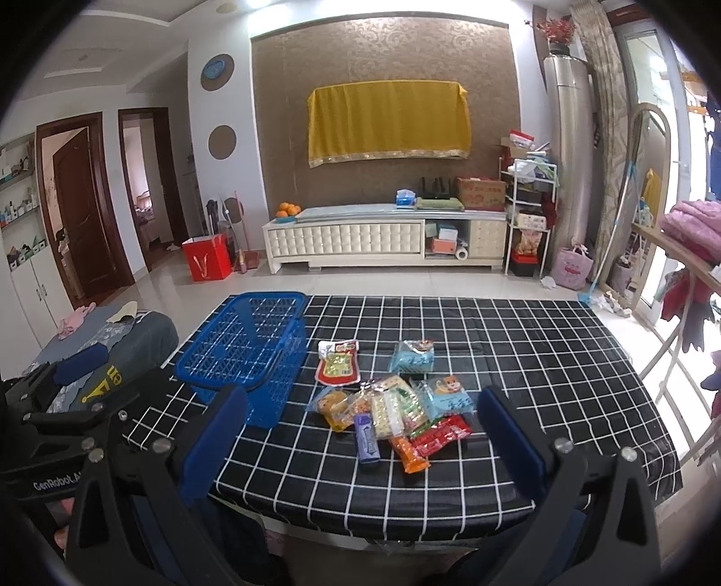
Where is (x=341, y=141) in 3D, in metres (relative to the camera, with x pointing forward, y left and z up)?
(1.756, 0.152, 1.208)

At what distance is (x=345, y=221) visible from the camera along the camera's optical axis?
5.922 feet

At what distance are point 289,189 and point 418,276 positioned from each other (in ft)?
4.199

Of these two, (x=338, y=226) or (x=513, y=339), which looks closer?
(x=513, y=339)

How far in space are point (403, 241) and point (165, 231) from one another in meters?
3.623

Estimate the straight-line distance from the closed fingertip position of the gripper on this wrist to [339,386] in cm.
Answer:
37.6

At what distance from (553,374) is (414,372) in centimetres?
29.9

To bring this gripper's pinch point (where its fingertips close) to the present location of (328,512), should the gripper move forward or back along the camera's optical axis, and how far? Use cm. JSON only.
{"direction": "forward", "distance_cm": 16.0}

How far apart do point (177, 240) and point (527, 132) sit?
169.45 inches

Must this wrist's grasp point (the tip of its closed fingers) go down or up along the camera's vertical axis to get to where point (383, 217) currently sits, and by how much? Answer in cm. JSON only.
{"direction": "up", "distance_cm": 62.8}

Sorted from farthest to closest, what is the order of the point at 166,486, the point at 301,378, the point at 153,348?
the point at 153,348, the point at 301,378, the point at 166,486

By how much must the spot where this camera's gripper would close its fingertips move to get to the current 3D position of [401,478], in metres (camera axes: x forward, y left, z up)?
(0.203, -0.054, -0.205)

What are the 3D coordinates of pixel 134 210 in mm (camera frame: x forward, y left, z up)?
(2208, 2611, 1109)

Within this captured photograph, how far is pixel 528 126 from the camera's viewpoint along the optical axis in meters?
1.516

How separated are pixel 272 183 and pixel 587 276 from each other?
2.627 m

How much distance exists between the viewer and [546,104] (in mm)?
1351

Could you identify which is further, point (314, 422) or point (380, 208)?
point (380, 208)

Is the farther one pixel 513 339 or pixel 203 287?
pixel 203 287

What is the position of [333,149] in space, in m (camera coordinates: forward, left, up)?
(1.792, 0.214, 1.163)

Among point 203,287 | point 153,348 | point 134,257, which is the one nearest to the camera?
point 153,348

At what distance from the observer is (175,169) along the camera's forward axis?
2723 mm

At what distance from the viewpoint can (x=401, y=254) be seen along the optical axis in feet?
6.200

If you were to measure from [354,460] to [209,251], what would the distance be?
209.5cm

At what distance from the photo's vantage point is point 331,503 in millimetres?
303

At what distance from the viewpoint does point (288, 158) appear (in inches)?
76.47

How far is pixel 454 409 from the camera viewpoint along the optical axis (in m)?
0.388

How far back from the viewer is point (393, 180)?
6.379 ft
